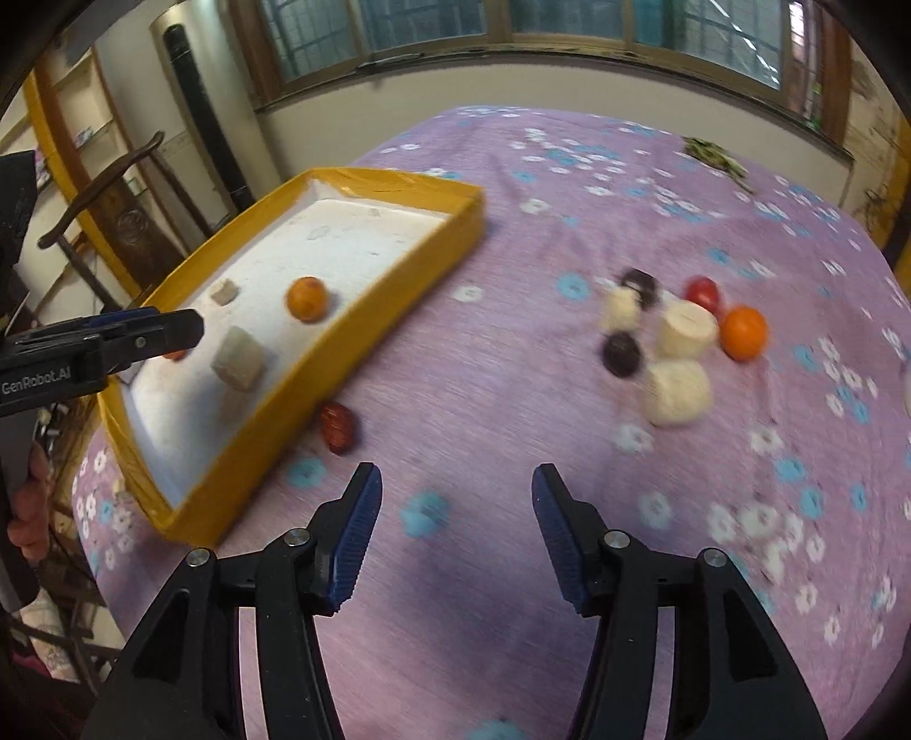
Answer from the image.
How far should the jaws open to grab the red date? Measure in mm.
20 mm
Please determine how far apart the purple flowered cloth seen at (513, 598) and the red date seen at (339, 427) are. Measure in mm.
115 mm
